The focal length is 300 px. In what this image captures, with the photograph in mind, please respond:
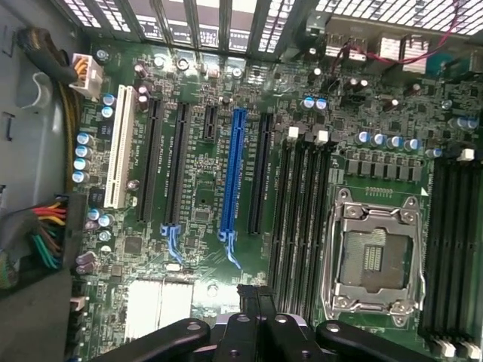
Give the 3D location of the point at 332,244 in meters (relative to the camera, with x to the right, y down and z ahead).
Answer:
(0.068, 0.045, 0.221)

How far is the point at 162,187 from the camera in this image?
8.62 inches

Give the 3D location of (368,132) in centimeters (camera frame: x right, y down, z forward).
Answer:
(10.0, -4.1, 23.1)

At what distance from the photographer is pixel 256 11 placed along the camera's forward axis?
6.68 inches

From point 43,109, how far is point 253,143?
5.51 inches

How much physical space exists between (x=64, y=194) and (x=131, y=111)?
0.071 meters

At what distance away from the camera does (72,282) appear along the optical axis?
0.627ft

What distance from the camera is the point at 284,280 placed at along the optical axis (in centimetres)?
22.4

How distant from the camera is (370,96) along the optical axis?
23.3 cm

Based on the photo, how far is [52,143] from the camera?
0.196m

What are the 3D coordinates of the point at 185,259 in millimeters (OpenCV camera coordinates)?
(-41, 56, 220)

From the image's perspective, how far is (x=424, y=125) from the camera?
0.236 metres

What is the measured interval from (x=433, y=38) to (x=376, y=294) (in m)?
0.190

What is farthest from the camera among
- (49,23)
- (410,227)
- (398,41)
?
(410,227)

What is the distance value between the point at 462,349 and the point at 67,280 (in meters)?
0.285

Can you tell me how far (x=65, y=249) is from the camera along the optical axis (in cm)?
19.2

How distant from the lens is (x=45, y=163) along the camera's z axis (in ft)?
0.629

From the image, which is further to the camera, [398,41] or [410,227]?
[410,227]

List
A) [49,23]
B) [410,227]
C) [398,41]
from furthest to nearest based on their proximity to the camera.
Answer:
1. [410,227]
2. [398,41]
3. [49,23]

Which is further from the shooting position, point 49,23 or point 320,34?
point 320,34

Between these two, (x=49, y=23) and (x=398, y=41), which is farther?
(x=398, y=41)

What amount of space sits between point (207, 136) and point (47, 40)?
0.109 m

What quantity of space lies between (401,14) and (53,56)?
0.691 feet
